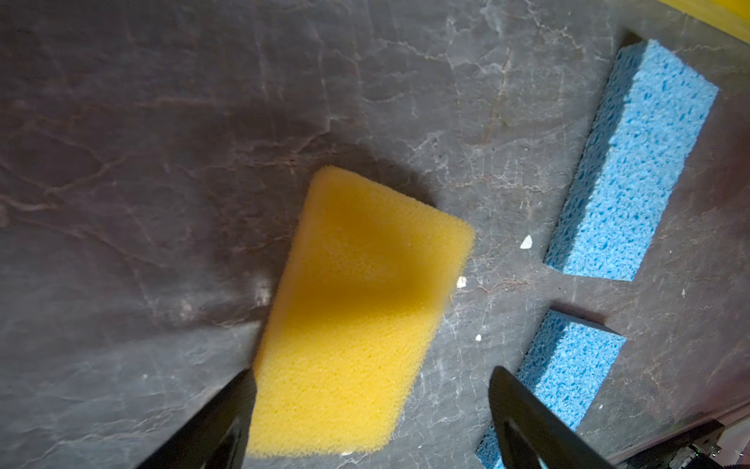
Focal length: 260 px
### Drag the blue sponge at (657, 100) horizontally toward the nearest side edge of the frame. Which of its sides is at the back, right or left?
left

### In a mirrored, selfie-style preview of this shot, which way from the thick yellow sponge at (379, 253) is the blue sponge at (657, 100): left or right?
left

